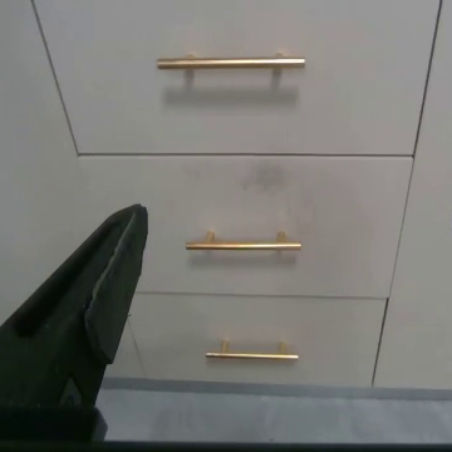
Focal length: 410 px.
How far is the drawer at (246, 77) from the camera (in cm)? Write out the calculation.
Actual span ≈ 41.5 cm
Edges: (58, 77), (425, 77)
Span in pixels = 425 - 58 = 367 px
Depth = focal length * actual span / span in pixels = 410 * 41.5 / 367 = 46.4 cm
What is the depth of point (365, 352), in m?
0.735
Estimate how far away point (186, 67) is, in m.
0.444
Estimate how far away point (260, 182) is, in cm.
53.7
